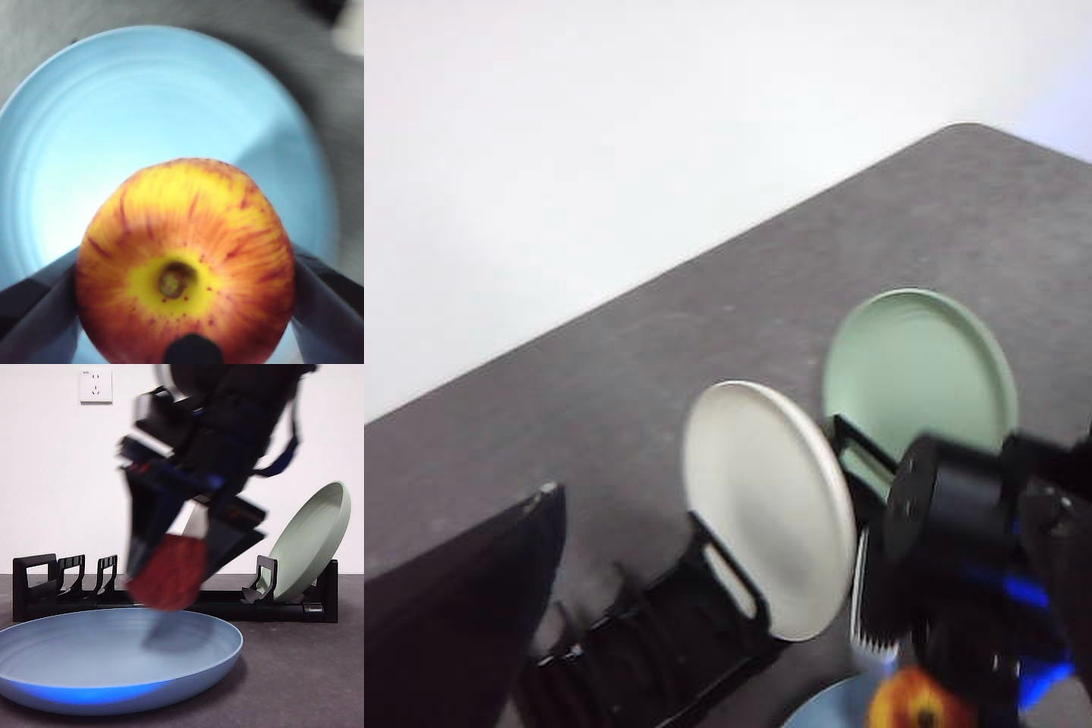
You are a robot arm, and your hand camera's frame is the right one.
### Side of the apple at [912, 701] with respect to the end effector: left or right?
right

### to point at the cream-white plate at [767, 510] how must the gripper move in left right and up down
2.2 centimetres left and 23.3 centimetres down

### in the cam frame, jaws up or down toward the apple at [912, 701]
down

